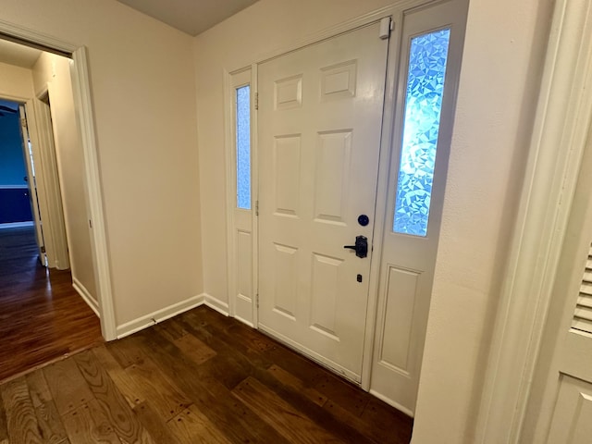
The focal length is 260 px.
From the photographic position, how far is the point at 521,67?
0.60m

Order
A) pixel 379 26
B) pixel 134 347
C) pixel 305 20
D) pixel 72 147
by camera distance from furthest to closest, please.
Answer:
pixel 72 147 > pixel 134 347 > pixel 305 20 > pixel 379 26

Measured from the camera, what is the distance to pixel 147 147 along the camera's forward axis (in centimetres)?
206

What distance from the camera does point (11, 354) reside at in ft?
5.98

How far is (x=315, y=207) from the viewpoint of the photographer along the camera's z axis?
5.46 feet

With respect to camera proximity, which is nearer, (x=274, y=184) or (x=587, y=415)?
(x=587, y=415)

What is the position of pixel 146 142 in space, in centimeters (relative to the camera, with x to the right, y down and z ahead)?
(-120, -63, 205)

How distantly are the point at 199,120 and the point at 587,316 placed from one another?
259 centimetres

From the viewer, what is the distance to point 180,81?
2.20m

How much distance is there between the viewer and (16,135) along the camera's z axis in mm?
5723

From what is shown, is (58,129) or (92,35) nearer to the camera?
(92,35)

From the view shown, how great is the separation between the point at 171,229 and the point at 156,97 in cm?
110

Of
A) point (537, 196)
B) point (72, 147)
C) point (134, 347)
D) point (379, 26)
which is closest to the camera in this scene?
point (537, 196)

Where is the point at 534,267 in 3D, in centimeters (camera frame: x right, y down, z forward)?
(56, 11, 60)

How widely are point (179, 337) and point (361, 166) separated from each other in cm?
192

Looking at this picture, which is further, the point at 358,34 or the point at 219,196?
the point at 219,196

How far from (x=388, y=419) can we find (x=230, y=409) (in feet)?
2.87

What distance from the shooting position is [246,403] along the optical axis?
4.87ft

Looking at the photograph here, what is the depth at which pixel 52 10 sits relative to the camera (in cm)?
157

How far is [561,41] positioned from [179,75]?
242cm

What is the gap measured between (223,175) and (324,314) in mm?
1396

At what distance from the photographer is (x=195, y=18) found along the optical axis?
196cm

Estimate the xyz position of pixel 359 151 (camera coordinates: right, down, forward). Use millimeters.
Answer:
(353, -394, 1425)
